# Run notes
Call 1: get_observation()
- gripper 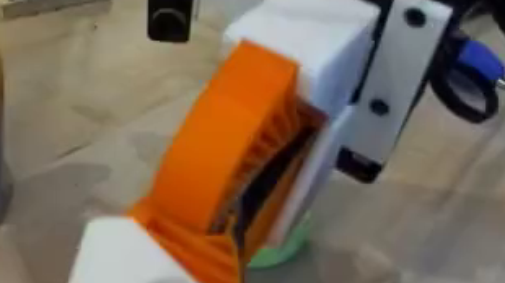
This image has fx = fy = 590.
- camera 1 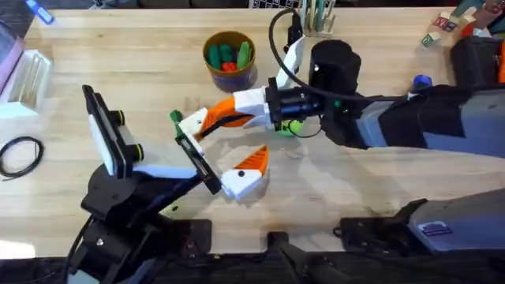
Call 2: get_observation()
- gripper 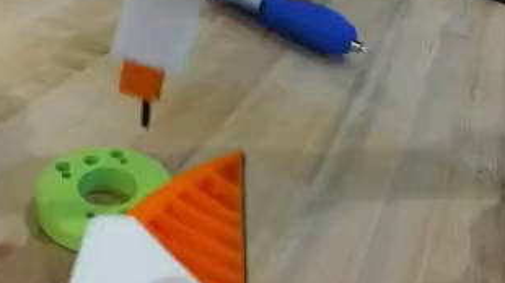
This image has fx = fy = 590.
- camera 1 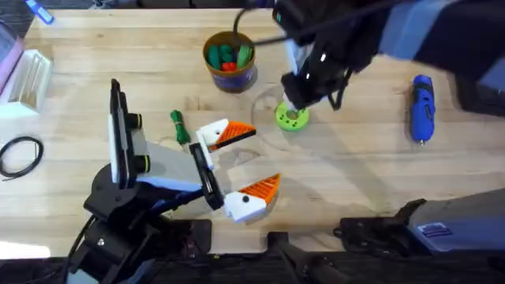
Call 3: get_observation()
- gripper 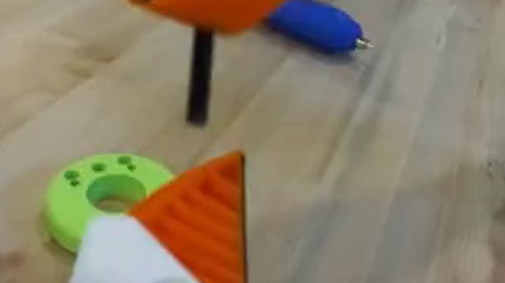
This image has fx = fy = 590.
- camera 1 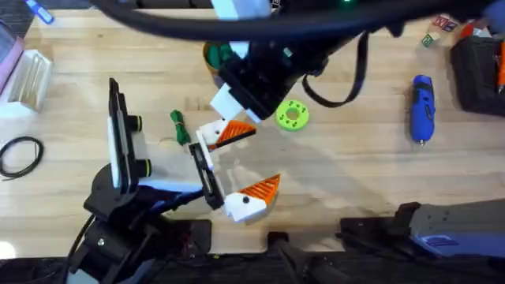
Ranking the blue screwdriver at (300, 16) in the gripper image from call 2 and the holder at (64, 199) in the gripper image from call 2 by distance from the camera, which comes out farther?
blue screwdriver
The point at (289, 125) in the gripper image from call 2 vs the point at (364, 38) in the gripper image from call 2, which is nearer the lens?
point at (289, 125) in the gripper image from call 2
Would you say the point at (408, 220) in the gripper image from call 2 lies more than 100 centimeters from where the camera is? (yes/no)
no
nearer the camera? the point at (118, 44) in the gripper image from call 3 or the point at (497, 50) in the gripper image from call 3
point at (118, 44) in the gripper image from call 3
